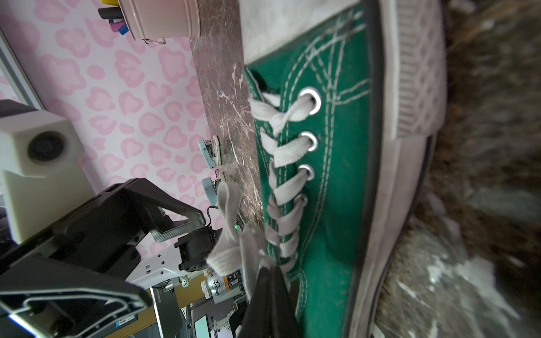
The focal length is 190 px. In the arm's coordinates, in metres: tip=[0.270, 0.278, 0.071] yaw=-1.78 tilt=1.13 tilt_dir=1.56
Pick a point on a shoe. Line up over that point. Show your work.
Shoe: pixel (346, 87)
Spot straight below the gripper: (319, 250)
Offset right in the image ≈ -0.005 m (measured parallel to the ground, though from here the point appears right of the landing spot)
Offset up in the image ≈ 0.081 m
Image right, in the arm's axes = (cos(yaw), sin(yaw)) = (cos(-1.78), sin(-1.78)) = (-0.208, -0.978)
Image up, in the arm's axes = (-sin(yaw), cos(yaw)) = (0.978, -0.208)
Move = offset right × image right + offset up × image up = -0.005 × (-0.208, -0.978) + 0.081 × (0.978, -0.208) = (0.080, -0.012) m
Goal = tip + move = (0.270, 0.278) + (0.080, -0.012) = (0.350, 0.266) m
Distance to move = √(0.080² + (-0.012)²) = 0.081 m
Lined up to begin with (within 0.02 m)? 0.081 ≥ 0.02, so no
